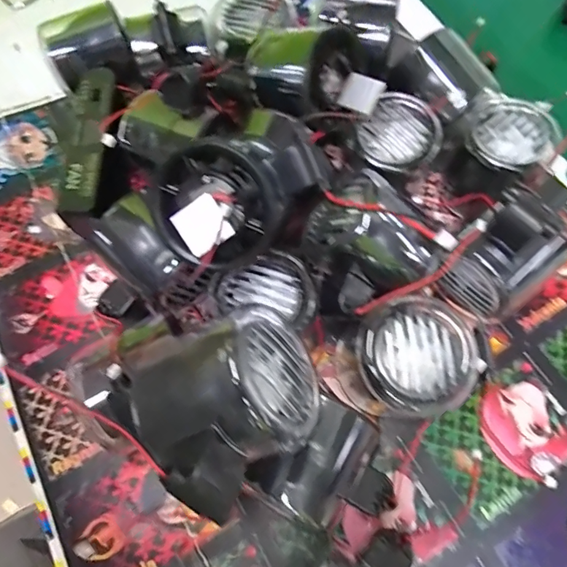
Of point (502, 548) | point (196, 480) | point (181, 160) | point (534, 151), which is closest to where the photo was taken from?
point (196, 480)

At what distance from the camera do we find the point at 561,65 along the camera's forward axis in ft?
1.248

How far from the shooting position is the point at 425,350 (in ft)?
0.677

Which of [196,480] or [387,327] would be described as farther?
[387,327]

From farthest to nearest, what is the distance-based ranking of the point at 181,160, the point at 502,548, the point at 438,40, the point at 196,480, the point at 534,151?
the point at 438,40 → the point at 534,151 → the point at 502,548 → the point at 181,160 → the point at 196,480

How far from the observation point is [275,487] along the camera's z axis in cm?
19.3

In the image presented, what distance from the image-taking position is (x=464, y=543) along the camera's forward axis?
0.221 metres

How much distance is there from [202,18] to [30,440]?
0.935 ft

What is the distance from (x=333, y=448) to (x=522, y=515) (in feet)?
0.367

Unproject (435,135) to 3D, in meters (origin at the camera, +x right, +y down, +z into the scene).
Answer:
(0.090, -0.087, 0.257)

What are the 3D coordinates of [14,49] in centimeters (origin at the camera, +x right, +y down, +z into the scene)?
(-22.2, -19.3, 36.0)

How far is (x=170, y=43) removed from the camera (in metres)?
0.265

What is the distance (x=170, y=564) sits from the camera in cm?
21.7

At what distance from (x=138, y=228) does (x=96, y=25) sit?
0.518 ft

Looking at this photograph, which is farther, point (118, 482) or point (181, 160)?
point (118, 482)

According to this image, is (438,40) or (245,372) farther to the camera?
(438,40)

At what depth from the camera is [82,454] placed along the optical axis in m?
0.239

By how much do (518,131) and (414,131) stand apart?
0.190 feet

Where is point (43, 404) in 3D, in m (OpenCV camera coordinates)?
(-0.137, 0.069, 0.249)

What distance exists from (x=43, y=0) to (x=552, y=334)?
1.578ft

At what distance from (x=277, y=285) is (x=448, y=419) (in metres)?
0.123

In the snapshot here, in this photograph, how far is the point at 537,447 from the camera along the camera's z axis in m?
0.236

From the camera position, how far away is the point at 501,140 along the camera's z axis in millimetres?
250
